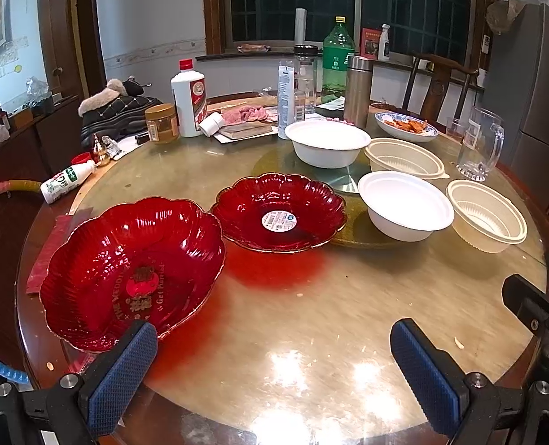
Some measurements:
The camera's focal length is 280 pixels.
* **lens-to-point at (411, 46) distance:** 1.5m.
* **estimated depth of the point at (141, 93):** 0.7m.
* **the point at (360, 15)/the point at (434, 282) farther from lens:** The point at (360, 15).
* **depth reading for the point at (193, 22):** 1.4m.
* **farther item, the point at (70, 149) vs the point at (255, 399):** The point at (70, 149).
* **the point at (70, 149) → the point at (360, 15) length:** 1.9m.
